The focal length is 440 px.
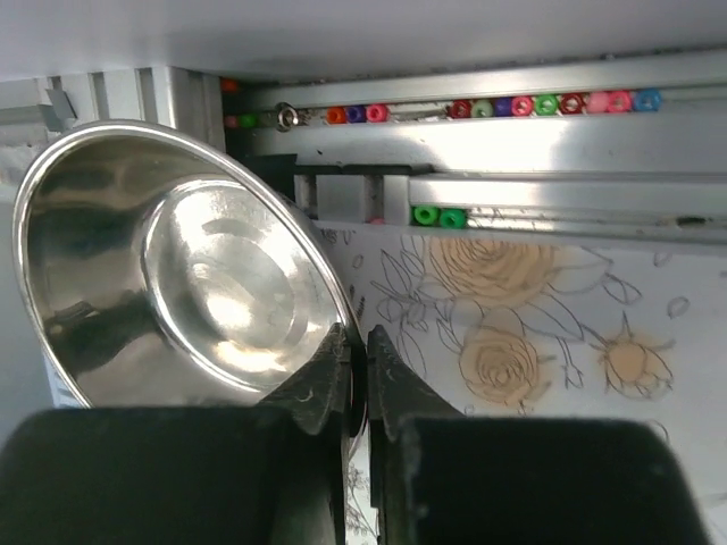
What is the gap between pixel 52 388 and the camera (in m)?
0.270

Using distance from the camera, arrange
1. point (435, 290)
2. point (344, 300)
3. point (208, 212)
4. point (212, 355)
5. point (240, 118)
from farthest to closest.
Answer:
point (240, 118), point (212, 355), point (208, 212), point (435, 290), point (344, 300)

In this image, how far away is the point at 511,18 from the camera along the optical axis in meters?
0.112

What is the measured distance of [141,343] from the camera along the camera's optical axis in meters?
0.190

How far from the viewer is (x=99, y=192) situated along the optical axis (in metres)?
0.160

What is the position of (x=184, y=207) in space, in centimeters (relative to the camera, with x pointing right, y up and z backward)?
(-7.2, 2.8, -17.5)

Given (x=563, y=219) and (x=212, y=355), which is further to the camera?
(x=212, y=355)

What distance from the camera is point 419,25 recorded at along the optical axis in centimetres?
11.7

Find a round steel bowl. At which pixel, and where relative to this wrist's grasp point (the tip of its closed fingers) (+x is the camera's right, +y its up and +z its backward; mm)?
(170, 273), offset (-82, 21, -41)

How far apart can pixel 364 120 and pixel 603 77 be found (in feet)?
0.315

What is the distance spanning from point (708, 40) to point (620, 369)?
0.345 ft

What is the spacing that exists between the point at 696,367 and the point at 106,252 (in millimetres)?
209

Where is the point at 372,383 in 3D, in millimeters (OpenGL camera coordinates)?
(1, -23, -96)

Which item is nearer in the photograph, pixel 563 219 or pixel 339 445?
pixel 339 445

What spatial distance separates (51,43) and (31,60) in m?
0.038

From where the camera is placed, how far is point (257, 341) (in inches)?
7.40

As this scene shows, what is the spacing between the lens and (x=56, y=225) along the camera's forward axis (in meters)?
0.160

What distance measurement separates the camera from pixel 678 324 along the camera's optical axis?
0.405 ft
